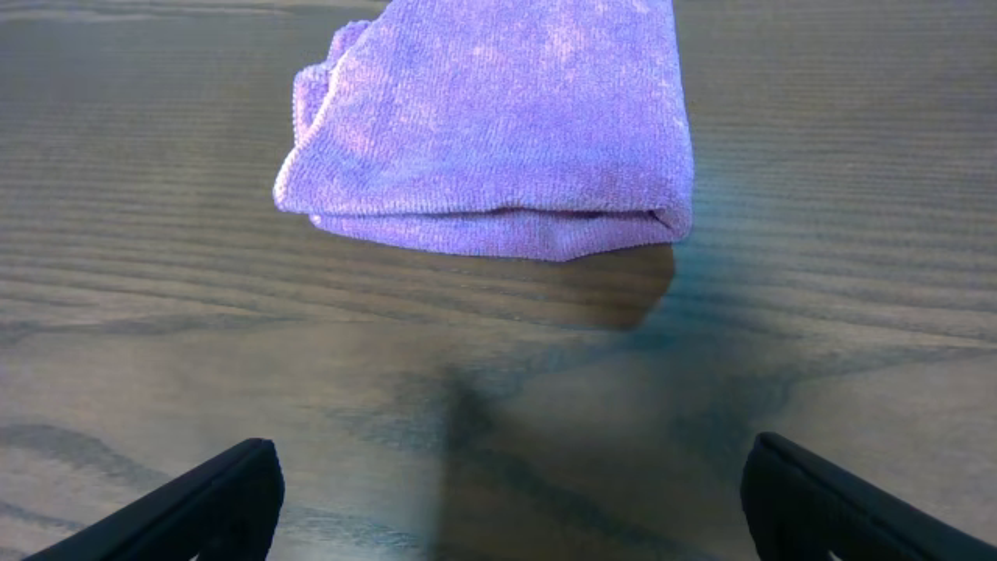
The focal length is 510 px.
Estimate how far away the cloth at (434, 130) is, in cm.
19.6
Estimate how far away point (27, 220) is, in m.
0.239
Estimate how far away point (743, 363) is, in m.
0.173
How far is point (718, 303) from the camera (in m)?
0.184
